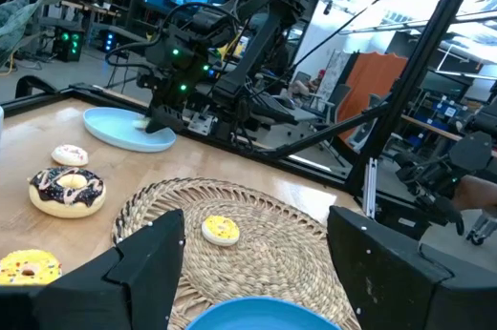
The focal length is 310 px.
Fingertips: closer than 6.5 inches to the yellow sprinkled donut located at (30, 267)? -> No.
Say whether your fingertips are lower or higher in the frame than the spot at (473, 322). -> Higher.
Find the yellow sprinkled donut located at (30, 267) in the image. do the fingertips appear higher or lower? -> Higher.
